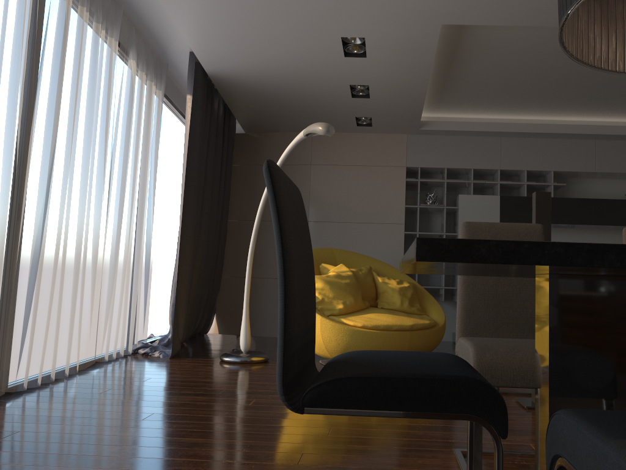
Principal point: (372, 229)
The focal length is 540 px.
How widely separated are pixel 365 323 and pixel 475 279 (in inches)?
77.3

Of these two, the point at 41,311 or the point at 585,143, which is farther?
the point at 585,143

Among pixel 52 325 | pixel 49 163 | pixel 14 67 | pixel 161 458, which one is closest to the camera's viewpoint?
pixel 161 458

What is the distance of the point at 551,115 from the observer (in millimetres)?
6242

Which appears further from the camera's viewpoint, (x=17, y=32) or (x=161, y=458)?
(x=17, y=32)

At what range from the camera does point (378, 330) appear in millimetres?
4104

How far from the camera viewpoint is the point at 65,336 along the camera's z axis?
3.46 meters

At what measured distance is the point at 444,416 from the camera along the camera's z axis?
1157 mm

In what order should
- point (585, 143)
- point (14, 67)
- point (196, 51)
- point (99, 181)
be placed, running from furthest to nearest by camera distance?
point (585, 143), point (196, 51), point (99, 181), point (14, 67)

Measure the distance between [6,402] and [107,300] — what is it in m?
1.31

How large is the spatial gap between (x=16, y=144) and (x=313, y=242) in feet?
12.6

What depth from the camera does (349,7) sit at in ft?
11.8

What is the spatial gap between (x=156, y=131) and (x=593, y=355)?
4601 millimetres

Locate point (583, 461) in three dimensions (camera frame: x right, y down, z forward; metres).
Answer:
(0.30, 0.33, 0.77)

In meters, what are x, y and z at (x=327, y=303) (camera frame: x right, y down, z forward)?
(-0.35, 0.59, 4.29)

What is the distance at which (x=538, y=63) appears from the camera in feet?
15.8

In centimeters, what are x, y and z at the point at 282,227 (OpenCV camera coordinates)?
(-20, -1, 122)

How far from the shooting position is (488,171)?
659cm

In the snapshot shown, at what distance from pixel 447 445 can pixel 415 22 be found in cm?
278

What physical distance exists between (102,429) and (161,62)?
12.2 feet

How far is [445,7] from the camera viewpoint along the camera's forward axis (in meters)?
3.53

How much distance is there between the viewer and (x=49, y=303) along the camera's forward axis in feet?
10.5

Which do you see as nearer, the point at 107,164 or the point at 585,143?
the point at 107,164
